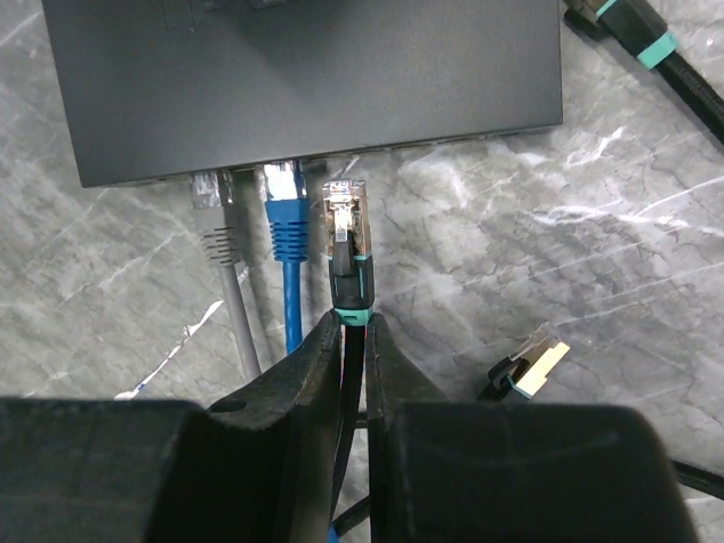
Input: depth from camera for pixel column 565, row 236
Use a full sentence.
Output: In camera coordinates, pixel column 565, row 236 has a depth of 14.7 centimeters.
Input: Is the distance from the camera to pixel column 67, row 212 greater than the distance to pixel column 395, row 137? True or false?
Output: True.
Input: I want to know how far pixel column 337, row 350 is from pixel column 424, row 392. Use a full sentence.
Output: The Euclidean distance from pixel column 337, row 350 to pixel column 424, row 392 measures 3.0 centimeters.
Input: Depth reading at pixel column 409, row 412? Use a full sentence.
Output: The distance from the camera to pixel column 409, row 412 is 3.3 centimeters.
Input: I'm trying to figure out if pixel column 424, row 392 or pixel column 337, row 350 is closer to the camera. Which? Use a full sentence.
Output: Between pixel column 424, row 392 and pixel column 337, row 350, the one closer to the camera is pixel column 424, row 392.
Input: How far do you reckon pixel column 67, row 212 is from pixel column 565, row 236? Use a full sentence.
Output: The actual distance between pixel column 67, row 212 and pixel column 565, row 236 is close to 19.9 centimeters.
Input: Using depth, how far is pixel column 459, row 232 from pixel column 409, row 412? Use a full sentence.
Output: The distance of pixel column 459, row 232 from pixel column 409, row 412 is about 12.7 centimeters.
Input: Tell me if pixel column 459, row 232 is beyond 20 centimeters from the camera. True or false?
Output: False.
